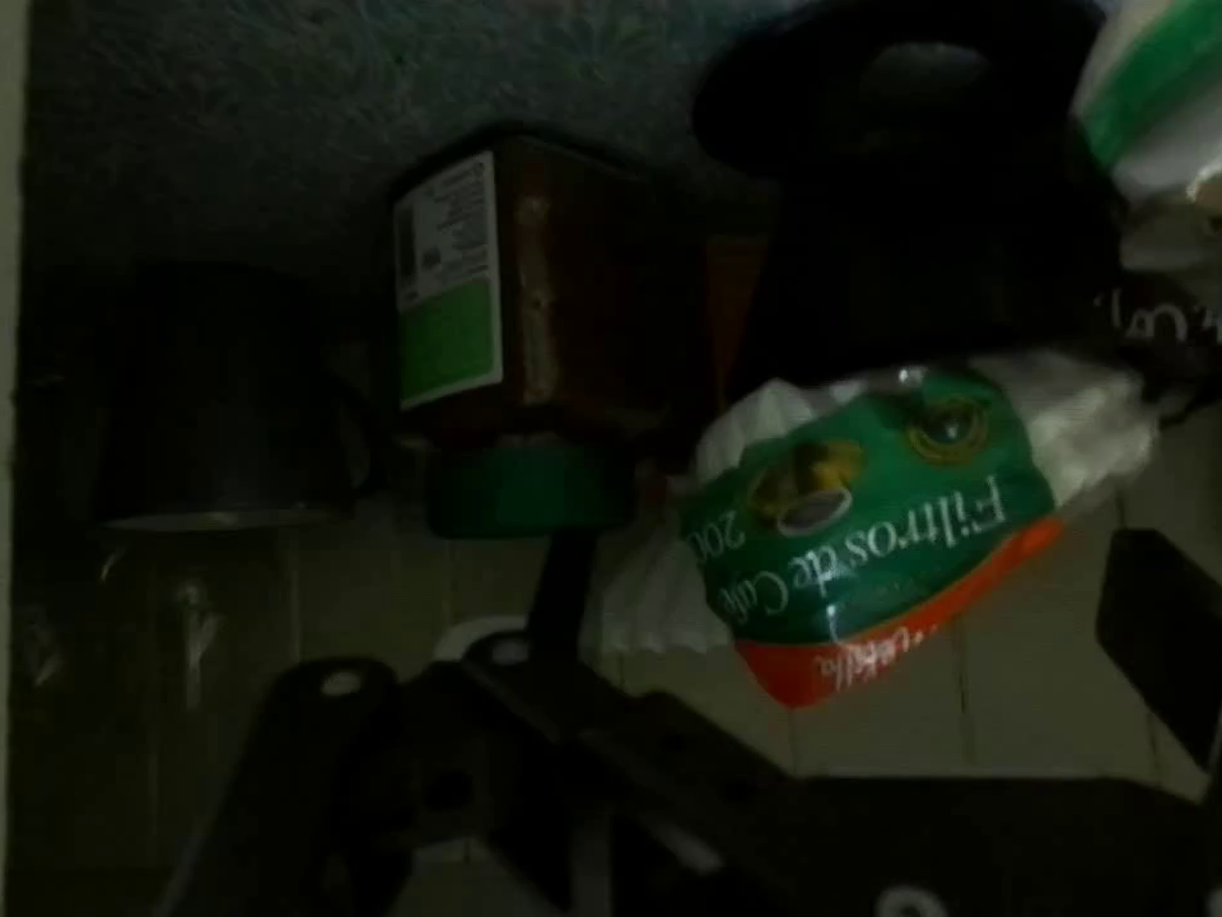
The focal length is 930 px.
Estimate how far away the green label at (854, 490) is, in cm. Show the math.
Actual span ≈ 4.6 cm
Edge pixels: (822, 418), (909, 609)
Apparent span = sqrt((909 - 822)^2 + (609 - 418)^2) = 210 px
Depth = focal length * actual span / apparent span = 930 * 4.6 / 210 = 20.4 cm
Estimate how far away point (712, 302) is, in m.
0.372
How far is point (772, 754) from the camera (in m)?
0.472
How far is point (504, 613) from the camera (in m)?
0.475
